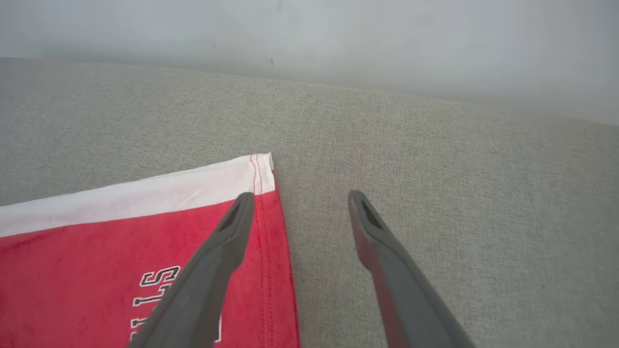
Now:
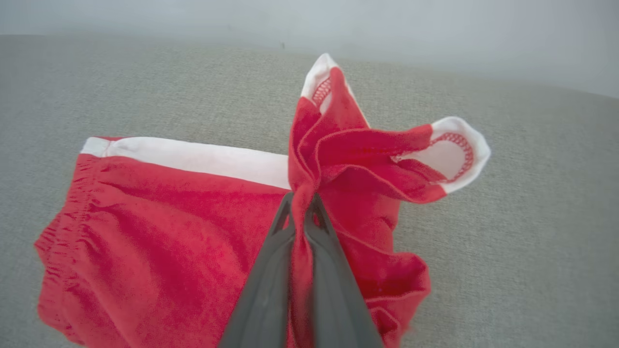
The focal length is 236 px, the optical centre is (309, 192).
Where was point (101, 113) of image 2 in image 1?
[64, 162]
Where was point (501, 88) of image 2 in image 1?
[506, 127]
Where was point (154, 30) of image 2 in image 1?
[135, 47]
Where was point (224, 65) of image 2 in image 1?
[194, 103]
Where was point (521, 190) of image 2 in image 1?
[523, 263]
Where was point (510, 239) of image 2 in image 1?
[506, 327]
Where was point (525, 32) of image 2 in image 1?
[538, 49]
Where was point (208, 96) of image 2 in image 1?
[175, 142]
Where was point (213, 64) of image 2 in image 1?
[183, 101]
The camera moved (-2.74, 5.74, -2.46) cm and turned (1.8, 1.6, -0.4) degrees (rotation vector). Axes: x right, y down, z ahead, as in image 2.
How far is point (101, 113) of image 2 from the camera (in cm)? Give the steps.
In image 1: (64, 162)
Lens distortion: too large to triangulate
Depth ≈ 23.5 cm
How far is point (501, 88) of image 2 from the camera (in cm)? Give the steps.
In image 1: (506, 127)
Lens distortion: small
Corrected for the turn = (506, 127) rotated by (-1.8, -1.6, 0.4) degrees = (494, 138)
Shift in y = 138 − 88 = 50 px
Pixels from centre = 138 − 192 = -54 px
Depth = (focal length × move down − pixels from centre × move ahead) / shift = (236 × 5.74 − (-54) × (-2.46)) / 50 = (1354.64 − 132.84) / 50 = 1221.8 / 50 = 24.4 cm
